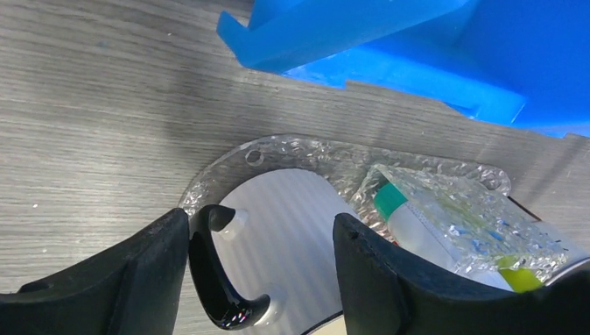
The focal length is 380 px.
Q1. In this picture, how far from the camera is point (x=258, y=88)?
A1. 18.4 cm.

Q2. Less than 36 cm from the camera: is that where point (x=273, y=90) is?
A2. Yep.

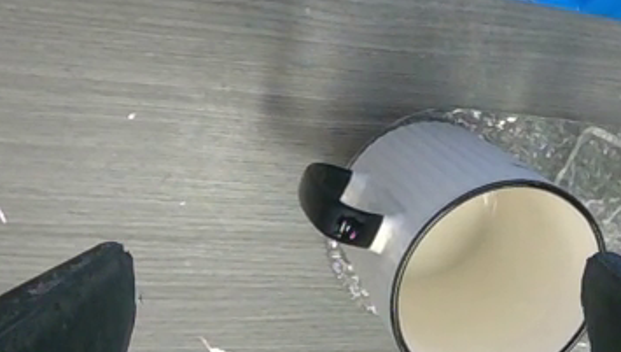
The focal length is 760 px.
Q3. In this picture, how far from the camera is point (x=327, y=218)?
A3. 26.8 cm.

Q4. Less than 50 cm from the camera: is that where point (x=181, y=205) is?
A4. Yep.

